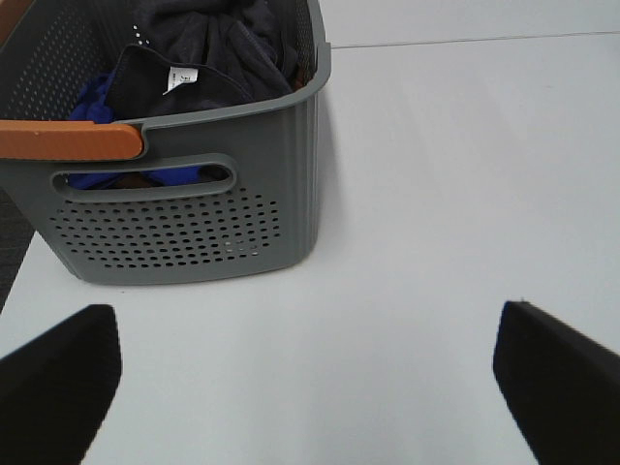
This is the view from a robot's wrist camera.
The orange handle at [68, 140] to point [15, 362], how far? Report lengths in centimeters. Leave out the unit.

22.2

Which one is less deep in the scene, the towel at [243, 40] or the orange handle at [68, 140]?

orange handle

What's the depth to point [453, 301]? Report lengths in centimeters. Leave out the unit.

41.1

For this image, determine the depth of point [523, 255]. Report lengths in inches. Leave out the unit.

17.4

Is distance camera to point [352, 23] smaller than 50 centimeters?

no

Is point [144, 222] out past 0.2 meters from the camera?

yes

